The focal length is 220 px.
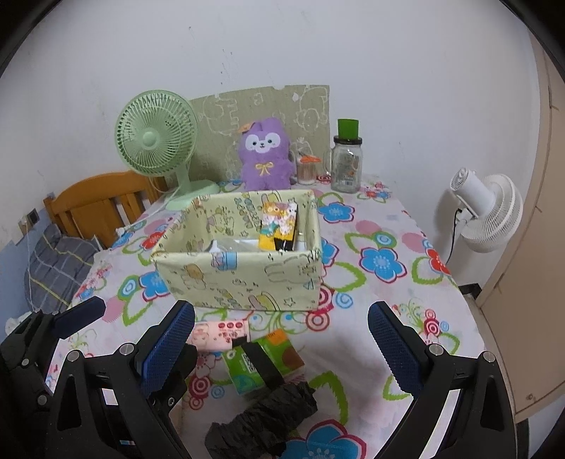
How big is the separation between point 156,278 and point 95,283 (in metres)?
0.17

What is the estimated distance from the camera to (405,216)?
16.80 inches

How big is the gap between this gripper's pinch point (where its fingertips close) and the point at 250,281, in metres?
0.10

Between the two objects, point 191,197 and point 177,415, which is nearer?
point 177,415

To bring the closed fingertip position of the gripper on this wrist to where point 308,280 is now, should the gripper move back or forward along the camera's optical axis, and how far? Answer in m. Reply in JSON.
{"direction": "forward", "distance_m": 0.097}

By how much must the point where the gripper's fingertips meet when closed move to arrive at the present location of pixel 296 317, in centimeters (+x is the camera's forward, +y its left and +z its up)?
(13.2, -1.9, -5.9)

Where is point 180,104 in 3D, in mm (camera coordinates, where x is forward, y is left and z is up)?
(365, 215, 297)

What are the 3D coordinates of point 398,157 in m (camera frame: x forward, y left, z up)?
(0.589, -0.379, 0.272)

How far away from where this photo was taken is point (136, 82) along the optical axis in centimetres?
45.2

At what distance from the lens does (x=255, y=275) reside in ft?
0.73

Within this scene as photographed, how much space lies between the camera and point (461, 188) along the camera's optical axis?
46.5 cm

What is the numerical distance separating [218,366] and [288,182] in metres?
0.45

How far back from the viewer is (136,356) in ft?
0.20

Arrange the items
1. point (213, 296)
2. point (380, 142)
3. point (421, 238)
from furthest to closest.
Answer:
1. point (380, 142)
2. point (421, 238)
3. point (213, 296)

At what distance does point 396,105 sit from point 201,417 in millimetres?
803

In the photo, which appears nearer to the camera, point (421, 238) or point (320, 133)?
point (421, 238)

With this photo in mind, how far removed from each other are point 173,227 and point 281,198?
0.17 m

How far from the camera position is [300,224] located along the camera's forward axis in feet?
1.16

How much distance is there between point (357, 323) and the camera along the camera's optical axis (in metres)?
0.24

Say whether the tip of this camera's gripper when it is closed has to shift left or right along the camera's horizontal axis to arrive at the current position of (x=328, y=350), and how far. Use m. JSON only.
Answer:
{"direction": "right", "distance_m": 0.052}

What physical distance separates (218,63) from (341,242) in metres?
0.59

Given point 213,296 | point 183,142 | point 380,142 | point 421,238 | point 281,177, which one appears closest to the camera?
point 213,296

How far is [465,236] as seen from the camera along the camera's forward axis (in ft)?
1.71

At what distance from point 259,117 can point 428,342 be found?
25.49 inches

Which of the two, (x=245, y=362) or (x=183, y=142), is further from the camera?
(x=183, y=142)

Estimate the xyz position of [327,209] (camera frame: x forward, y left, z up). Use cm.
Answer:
(47.2, -10.5, 7.3)

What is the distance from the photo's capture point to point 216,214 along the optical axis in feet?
1.16
